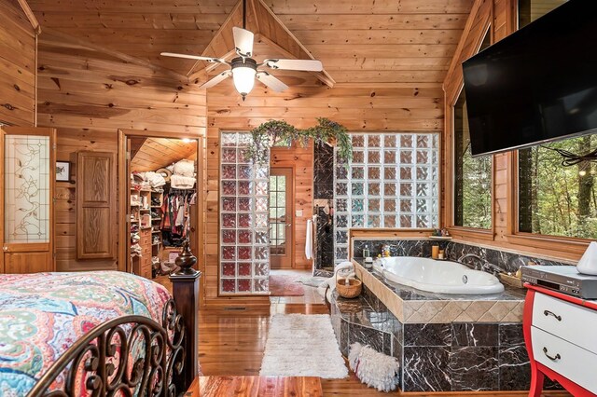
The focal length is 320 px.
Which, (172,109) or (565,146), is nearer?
(565,146)

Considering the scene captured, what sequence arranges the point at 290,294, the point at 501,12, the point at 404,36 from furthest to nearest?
the point at 290,294 > the point at 404,36 > the point at 501,12

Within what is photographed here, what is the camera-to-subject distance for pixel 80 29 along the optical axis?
3.64 metres

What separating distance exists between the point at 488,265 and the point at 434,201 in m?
1.20

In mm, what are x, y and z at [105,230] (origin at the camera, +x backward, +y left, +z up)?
(-3779, 2287, -382)

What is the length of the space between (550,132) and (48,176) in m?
4.43

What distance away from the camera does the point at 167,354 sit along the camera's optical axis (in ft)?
4.75

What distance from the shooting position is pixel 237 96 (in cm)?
411

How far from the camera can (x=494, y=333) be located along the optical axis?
7.11 feet

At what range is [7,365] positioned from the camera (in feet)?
2.46

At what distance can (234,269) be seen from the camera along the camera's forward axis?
412 cm

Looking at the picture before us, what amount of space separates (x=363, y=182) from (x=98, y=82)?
3.47 metres

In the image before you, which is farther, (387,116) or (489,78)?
(387,116)

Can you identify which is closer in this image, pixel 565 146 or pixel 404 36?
pixel 565 146

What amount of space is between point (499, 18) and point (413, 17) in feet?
2.80

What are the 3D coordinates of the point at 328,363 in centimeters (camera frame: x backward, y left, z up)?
(-256, -24, -133)

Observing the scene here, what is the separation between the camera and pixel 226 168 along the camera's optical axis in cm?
415

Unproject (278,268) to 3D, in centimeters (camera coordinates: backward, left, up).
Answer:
(-641, 40, -142)

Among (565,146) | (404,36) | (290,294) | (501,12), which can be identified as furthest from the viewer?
(290,294)

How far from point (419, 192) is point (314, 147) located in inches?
91.9

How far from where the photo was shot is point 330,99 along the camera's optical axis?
4133 millimetres

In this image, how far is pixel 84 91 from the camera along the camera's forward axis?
3785mm

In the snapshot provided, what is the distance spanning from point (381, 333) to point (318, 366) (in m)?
0.56
